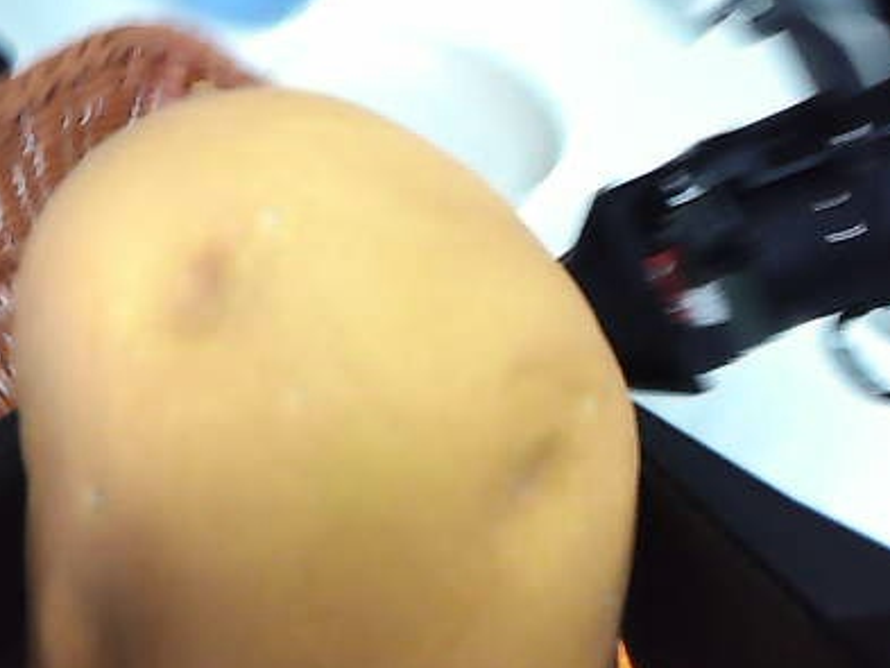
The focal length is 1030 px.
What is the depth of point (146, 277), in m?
0.082
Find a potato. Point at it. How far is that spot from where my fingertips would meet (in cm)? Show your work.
Where the fingertips would meet: at (324, 415), depth ≈ 13.3 cm
Potato: at (320, 433), depth ≈ 7.6 cm
Ahead = object depth − fingertip depth = 7.6 − 13.3 = -5.7 cm
Right of the fingertips ≈ 0.0 cm
Down from the fingertips ≈ -1.0 cm
Total distance = √(ahead² + right² + down²) = √((-5.7)² + 0.0² + (-1.0)²) = 5.8 cm
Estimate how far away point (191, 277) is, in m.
0.081
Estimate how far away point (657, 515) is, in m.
0.104
